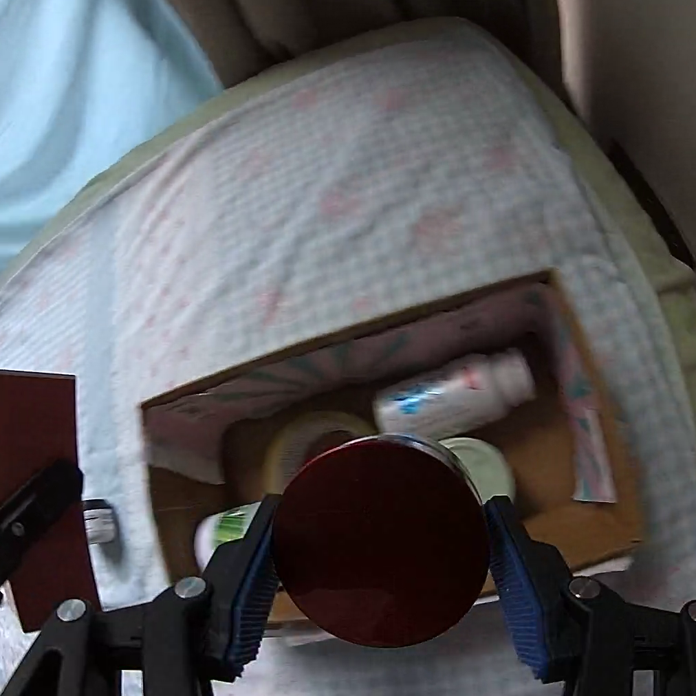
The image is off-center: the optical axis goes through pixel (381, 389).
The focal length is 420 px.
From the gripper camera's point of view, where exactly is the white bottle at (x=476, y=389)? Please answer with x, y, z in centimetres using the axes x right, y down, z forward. (6.1, -0.6, 27.2)
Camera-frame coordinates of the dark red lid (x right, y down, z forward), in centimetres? (0.0, 3.4, 9.4)
